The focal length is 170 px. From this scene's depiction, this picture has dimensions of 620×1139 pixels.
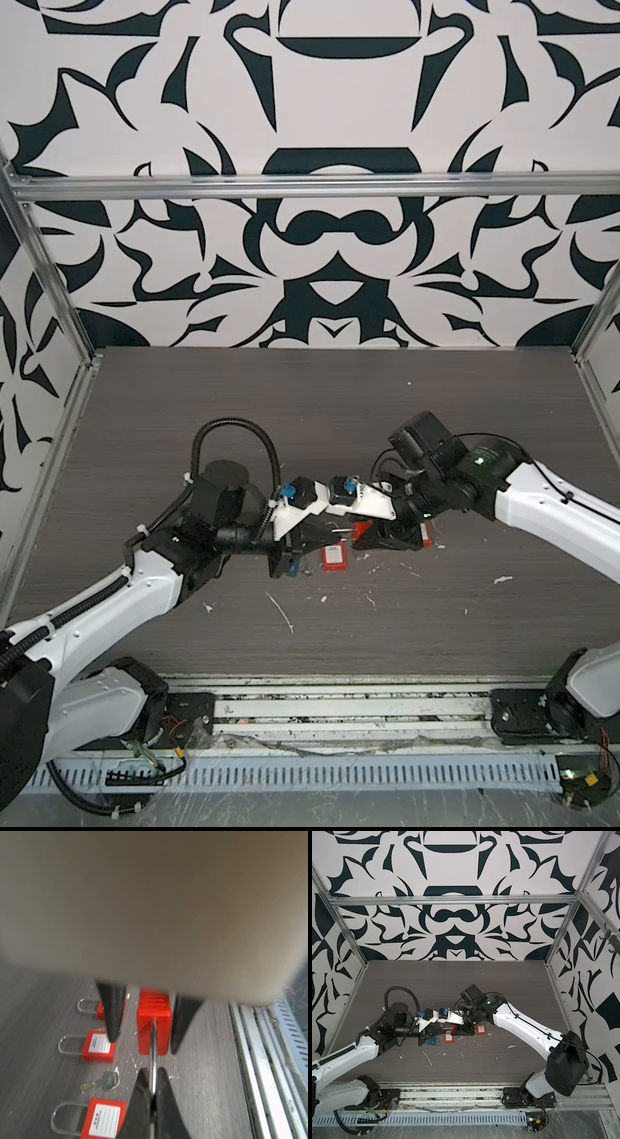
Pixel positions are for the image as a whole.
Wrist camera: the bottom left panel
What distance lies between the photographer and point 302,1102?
26.1 cm

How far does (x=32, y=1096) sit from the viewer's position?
0.229m

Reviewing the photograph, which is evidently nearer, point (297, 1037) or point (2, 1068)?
point (2, 1068)

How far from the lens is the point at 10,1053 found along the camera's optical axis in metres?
0.260

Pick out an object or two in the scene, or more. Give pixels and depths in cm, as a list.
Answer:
- red padlock (154, 1025): 10.1 cm

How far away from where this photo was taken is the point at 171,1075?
0.267 m

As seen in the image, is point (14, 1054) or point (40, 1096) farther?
point (14, 1054)

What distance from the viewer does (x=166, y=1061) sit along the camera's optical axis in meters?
0.280

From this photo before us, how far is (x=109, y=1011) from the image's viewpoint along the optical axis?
0.105 metres

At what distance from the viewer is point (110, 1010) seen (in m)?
0.104

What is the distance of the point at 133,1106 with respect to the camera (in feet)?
0.221

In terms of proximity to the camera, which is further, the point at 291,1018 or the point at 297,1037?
the point at 291,1018

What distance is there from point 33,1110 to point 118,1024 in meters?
0.205

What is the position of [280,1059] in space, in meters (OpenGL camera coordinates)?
(0.214, -0.119, -0.300)

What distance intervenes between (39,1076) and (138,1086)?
0.790 feet

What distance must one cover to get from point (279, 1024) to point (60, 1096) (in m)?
0.397

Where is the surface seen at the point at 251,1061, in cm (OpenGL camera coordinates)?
(16.4, -12.1, -29.8)

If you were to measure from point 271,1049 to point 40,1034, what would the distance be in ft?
1.306
